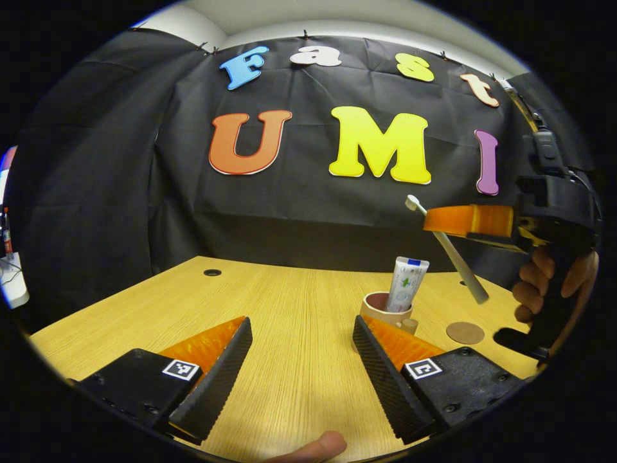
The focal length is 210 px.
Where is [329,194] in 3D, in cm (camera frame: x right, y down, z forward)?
(6.3, -12.7, 61.1)

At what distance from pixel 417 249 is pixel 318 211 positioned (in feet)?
1.18

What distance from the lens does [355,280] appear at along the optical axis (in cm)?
54.8

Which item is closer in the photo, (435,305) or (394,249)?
(435,305)

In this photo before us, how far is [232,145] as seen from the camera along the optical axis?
617 millimetres

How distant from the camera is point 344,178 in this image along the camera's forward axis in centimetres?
60.6

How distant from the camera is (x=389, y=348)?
0.09 metres

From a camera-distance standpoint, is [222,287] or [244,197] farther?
[244,197]

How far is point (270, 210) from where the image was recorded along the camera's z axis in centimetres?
61.7

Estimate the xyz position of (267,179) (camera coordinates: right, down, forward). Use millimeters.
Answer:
(-127, -184, 616)

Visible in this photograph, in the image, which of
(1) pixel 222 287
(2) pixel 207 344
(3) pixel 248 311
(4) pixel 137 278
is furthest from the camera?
(4) pixel 137 278

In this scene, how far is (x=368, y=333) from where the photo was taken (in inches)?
4.41

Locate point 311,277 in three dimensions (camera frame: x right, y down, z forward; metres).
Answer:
(0.008, 0.144, 0.554)

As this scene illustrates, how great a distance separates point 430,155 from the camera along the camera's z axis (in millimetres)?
572

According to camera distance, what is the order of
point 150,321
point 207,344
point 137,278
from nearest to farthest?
1. point 207,344
2. point 150,321
3. point 137,278

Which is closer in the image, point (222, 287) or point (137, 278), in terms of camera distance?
point (222, 287)

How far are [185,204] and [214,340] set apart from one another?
66.4cm

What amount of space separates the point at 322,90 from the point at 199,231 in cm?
73.1

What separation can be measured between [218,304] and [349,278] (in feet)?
1.19

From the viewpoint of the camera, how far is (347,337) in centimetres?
28.4

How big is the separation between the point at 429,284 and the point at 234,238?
620 millimetres

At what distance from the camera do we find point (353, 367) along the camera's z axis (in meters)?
0.21

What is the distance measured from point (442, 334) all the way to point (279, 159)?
67.2 centimetres
